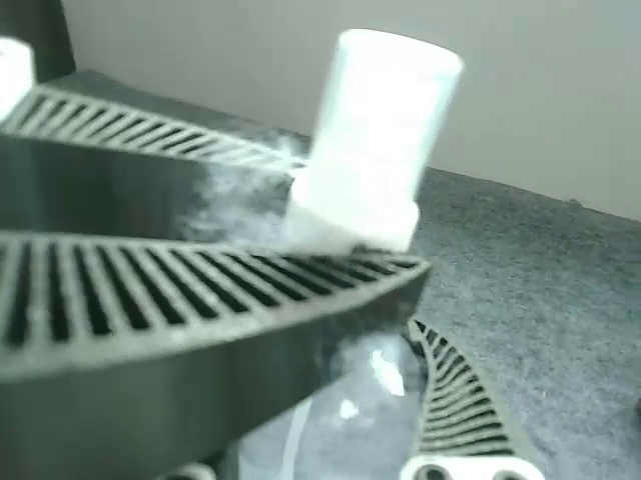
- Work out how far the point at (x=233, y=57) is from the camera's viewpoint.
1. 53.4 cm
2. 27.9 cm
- 1.
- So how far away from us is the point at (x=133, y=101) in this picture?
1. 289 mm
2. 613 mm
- 2.
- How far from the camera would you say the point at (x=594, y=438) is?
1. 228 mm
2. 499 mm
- 1.
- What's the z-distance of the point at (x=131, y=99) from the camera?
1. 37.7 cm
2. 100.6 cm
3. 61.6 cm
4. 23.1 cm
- 3.
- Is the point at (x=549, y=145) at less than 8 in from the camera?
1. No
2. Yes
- 1.
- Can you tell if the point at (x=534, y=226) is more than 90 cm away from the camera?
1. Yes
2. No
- 2.
